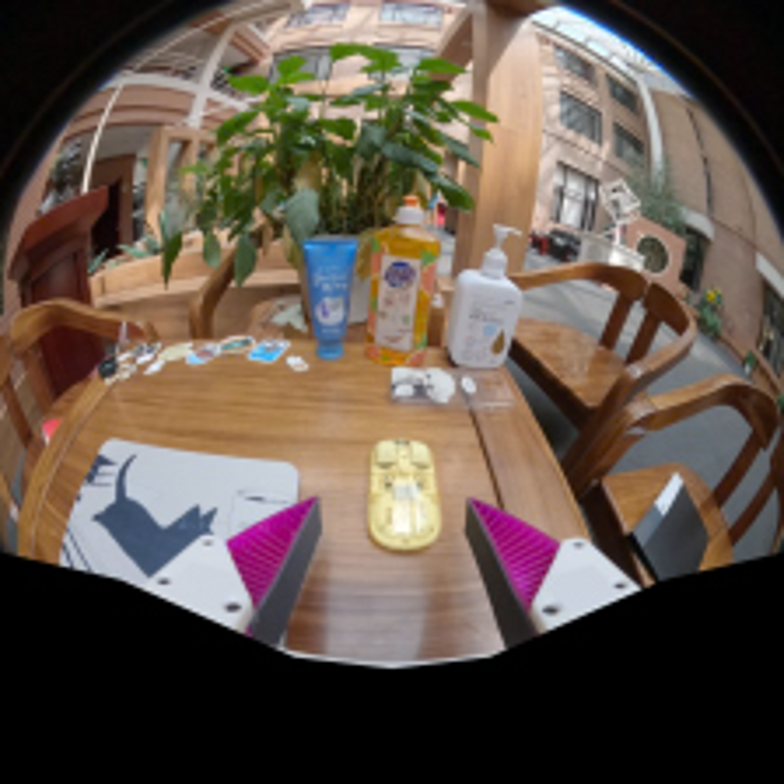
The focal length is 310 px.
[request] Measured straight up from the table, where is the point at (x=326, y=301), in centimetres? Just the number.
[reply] 8.3
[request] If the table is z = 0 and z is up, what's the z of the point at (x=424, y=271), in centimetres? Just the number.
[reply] 13.3
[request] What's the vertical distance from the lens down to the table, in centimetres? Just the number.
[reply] 21.7
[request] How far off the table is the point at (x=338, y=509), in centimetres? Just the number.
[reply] 0.0
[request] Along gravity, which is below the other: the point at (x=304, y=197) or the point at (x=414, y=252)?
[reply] point at (x=414, y=252)
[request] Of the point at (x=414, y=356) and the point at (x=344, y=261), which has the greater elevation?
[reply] point at (x=344, y=261)
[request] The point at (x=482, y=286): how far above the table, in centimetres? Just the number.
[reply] 12.2
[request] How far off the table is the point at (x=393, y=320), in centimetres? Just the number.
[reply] 6.6
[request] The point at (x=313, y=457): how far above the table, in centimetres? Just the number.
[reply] 0.0
